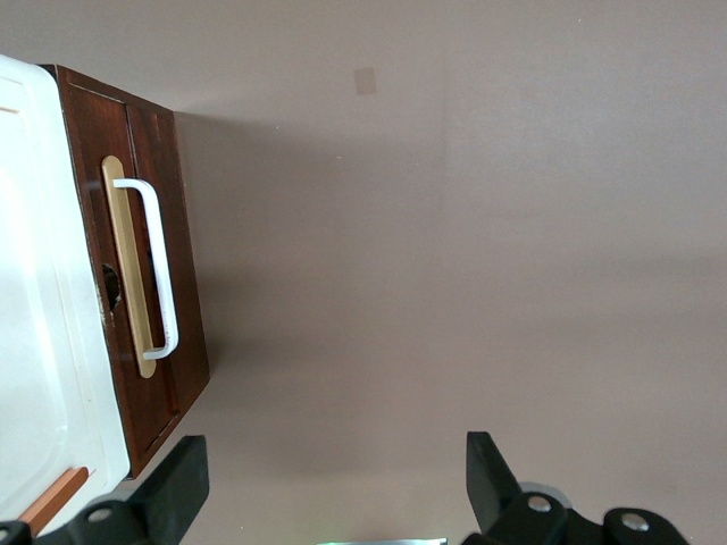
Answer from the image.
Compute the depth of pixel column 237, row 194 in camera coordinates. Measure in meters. Roughly 0.541 meters.
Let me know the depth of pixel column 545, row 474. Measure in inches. Roughly 25.3 inches.
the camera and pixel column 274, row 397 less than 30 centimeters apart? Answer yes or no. No.
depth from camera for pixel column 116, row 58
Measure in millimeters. Roughly 503 millimeters.
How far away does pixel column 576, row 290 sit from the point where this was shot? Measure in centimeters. Roughly 57.9 centimeters.
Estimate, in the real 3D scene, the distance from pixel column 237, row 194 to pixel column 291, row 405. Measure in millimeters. Roughly 292 millimeters.
